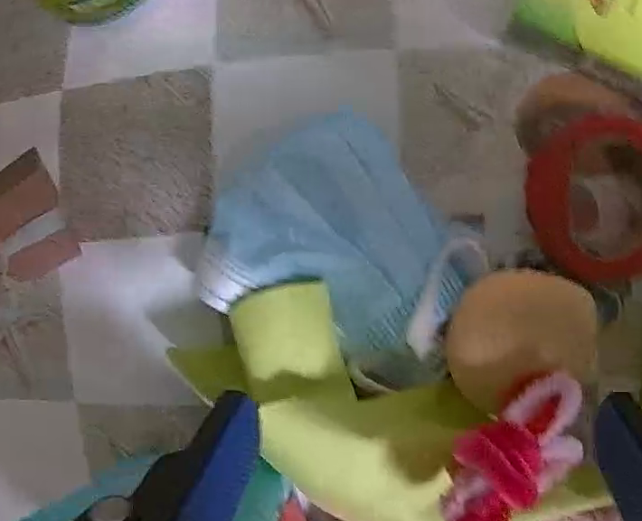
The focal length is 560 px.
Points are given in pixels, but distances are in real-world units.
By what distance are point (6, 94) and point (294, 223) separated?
0.485ft

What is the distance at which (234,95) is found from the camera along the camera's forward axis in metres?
0.19

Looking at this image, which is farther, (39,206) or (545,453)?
(39,206)

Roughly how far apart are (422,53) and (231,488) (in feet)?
0.51

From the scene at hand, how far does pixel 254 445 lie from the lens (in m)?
0.12

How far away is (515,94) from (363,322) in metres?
0.10

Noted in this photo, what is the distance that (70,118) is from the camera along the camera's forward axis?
20.2 centimetres

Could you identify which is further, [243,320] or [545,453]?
[243,320]

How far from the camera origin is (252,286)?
0.555 ft

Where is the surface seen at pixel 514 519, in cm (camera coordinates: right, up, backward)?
(5.7, -8.2, -15.2)

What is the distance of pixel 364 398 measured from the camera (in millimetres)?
185

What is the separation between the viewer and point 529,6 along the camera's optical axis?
0.522 feet

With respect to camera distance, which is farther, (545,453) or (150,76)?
(150,76)

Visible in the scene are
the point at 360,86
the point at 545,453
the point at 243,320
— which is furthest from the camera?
the point at 360,86

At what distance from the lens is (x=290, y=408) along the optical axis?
0.15m

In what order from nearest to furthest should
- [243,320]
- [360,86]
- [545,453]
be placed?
[545,453] < [243,320] < [360,86]

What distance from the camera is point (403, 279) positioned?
0.549 feet

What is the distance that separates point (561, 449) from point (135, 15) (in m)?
0.22

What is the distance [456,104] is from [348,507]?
0.14m

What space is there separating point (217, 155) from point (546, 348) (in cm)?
13.0

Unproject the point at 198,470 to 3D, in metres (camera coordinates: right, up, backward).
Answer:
(-0.023, -0.036, -0.091)

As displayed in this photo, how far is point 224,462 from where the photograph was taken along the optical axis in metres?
0.10

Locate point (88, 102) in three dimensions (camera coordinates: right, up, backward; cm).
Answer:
(-9.5, 6.1, -20.1)
